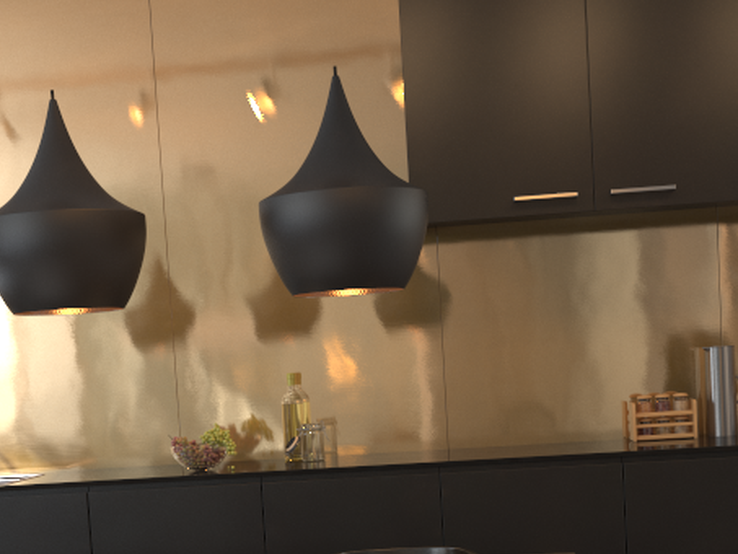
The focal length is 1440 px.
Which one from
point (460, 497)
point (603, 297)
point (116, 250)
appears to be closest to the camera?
point (116, 250)

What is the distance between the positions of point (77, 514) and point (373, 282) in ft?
6.95

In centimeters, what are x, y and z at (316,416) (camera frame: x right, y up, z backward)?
(-21, -55, -573)

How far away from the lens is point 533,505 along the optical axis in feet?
16.3

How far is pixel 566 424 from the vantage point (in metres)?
5.66

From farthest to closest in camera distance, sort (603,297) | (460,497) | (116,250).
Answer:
(603,297), (460,497), (116,250)

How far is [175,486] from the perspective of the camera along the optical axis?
506 centimetres

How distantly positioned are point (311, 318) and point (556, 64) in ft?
4.43

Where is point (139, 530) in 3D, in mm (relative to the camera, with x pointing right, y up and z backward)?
(-818, -895, -5040)

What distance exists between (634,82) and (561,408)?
1266 mm

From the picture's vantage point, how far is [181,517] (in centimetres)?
503

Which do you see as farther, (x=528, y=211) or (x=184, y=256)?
(x=184, y=256)

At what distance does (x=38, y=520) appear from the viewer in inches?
200

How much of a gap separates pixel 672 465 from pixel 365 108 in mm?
1870

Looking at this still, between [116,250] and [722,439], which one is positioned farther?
[722,439]

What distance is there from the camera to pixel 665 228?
5.68 meters

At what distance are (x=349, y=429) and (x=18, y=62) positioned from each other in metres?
1.96

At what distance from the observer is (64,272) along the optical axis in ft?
11.2

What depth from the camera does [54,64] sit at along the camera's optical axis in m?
5.88

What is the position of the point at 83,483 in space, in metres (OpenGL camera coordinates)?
(-1.02, -0.73, -5.06)

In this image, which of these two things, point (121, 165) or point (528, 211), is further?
point (121, 165)

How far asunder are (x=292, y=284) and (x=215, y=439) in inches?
74.6

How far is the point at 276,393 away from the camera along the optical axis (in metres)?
5.74
